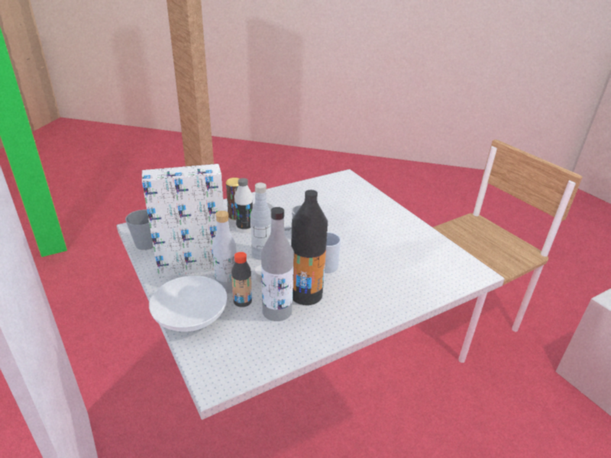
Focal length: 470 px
greater camera distance (point (509, 243), the bottle at (260, 221)) = point (509, 243)
foreground pick, point (114, 263) vs the bowl at (188, 303) = bowl at (188, 303)
less depth (point (127, 446) vs point (234, 269)) = point (234, 269)
estimated depth of point (160, 310) (centimetres) = 117
